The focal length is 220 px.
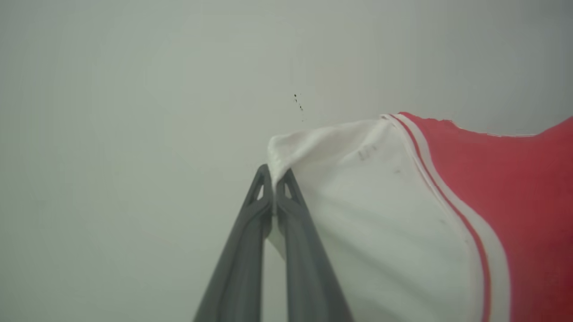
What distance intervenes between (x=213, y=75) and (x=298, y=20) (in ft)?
0.708

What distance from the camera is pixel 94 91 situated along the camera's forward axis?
1.402 feet

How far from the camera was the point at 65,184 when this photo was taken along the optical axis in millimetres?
391

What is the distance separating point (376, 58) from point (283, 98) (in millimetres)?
208

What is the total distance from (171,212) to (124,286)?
180 mm

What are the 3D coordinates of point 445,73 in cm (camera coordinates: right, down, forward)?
(34.0, -17.2, 45.1)

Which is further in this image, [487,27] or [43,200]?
[487,27]

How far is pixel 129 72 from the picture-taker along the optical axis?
43.6cm

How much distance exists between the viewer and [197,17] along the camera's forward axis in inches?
17.60

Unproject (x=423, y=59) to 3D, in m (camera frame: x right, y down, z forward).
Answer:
(0.287, -0.198, 0.446)

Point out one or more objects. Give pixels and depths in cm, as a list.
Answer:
- pale wall (134,112): 43.1 cm

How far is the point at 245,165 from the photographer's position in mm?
421

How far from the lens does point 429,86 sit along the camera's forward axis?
44.8 centimetres

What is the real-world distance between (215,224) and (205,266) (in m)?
0.089

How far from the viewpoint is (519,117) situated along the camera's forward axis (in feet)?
1.571

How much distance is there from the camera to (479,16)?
0.473 metres
